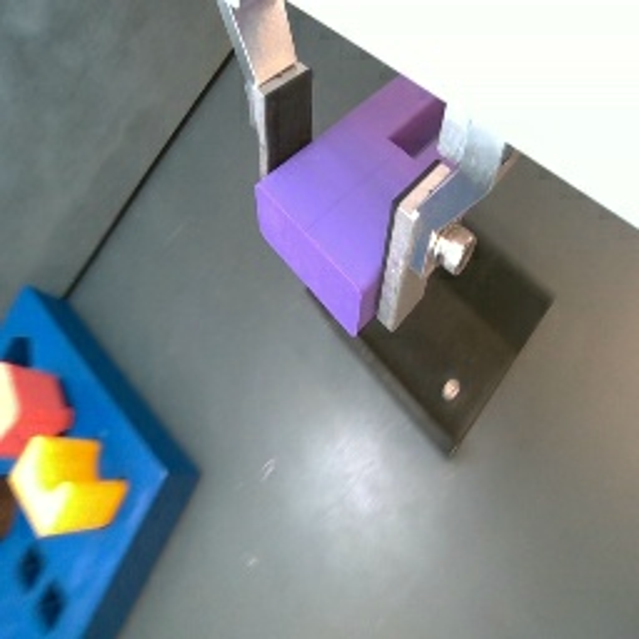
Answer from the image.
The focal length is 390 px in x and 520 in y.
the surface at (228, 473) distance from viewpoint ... 33.3 centimetres.
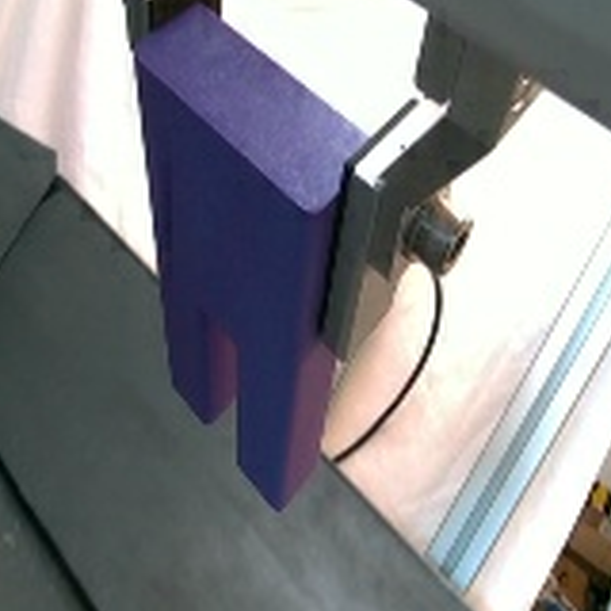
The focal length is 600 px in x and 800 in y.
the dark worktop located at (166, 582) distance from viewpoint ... 42.4 centimetres.
